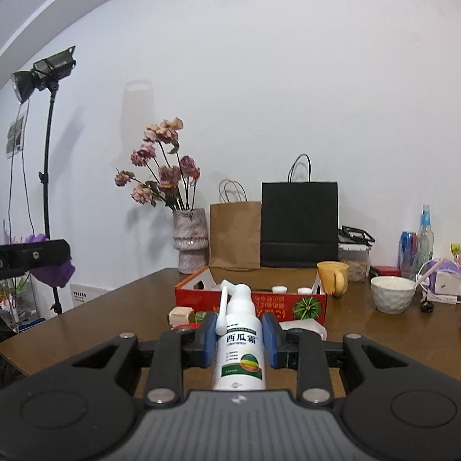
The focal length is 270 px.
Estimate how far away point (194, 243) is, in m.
0.957
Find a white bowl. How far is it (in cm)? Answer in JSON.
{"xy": [392, 293], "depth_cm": 52.1}
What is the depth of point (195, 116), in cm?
97.6
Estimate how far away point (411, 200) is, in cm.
79.7
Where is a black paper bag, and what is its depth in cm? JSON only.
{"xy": [299, 213], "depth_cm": 82.8}
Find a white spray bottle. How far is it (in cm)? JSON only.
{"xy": [240, 365], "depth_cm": 10.1}
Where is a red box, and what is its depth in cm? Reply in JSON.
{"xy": [196, 292], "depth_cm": 55.6}
